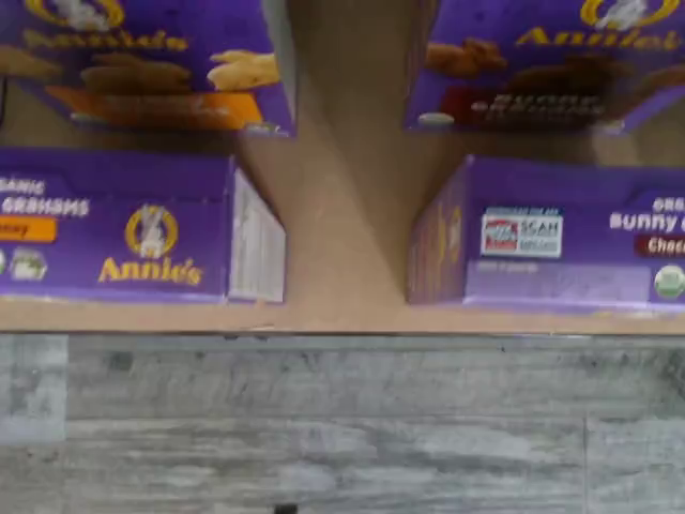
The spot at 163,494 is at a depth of 0.46 m.
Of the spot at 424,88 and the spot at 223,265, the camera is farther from the spot at 424,88.
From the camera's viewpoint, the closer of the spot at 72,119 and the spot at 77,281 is the spot at 77,281.
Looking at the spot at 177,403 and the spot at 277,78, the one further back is the spot at 177,403.
